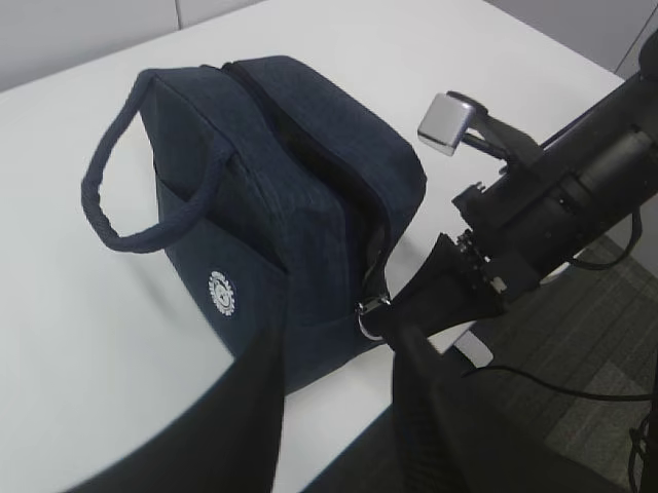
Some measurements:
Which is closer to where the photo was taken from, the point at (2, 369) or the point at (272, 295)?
The point at (272, 295).
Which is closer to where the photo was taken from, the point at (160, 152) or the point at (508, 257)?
The point at (508, 257).
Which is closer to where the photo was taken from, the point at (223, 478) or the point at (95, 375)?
The point at (223, 478).
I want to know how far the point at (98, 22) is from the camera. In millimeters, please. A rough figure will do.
Roughly 661mm.
